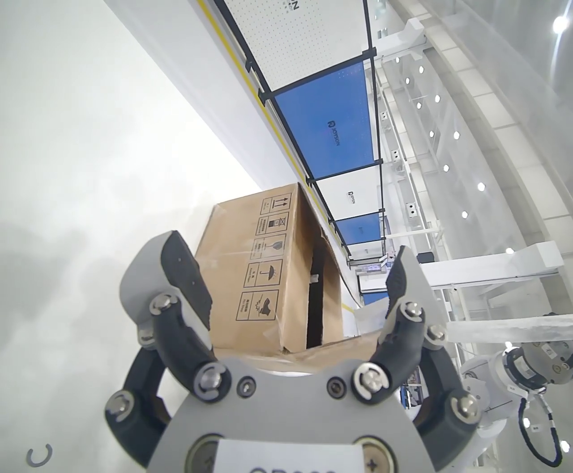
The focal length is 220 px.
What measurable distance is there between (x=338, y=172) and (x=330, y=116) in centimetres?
96.3

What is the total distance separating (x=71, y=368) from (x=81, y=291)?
67 mm

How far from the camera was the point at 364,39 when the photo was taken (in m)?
1.770

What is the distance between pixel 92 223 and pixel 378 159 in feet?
11.047

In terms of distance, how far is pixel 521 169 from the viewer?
6427 mm

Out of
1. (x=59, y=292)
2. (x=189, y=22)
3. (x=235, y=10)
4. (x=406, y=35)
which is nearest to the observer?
(x=59, y=292)

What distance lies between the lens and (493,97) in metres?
7.245

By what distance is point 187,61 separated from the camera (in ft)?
4.057

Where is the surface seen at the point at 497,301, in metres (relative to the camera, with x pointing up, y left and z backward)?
(-2.564, -7.967, -7.870)

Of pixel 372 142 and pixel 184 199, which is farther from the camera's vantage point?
pixel 372 142

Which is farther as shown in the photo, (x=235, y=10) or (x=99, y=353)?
(x=235, y=10)

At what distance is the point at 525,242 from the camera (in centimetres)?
649.3

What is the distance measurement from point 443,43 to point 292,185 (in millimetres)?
12928

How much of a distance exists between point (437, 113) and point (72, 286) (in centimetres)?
1249.5

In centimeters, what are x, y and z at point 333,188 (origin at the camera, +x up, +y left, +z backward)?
(81.4, -69.1, -362.6)

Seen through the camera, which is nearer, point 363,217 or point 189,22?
point 189,22

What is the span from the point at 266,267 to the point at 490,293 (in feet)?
37.633

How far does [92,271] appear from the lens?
200 millimetres

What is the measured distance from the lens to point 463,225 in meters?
8.495

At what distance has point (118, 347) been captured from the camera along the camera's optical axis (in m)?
0.210

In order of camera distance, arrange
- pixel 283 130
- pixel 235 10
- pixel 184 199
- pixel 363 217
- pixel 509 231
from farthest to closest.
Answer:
1. pixel 509 231
2. pixel 363 217
3. pixel 283 130
4. pixel 235 10
5. pixel 184 199

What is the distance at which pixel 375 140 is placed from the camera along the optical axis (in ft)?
9.135

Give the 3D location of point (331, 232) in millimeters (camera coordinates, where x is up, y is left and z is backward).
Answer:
(80, -828, -4651)
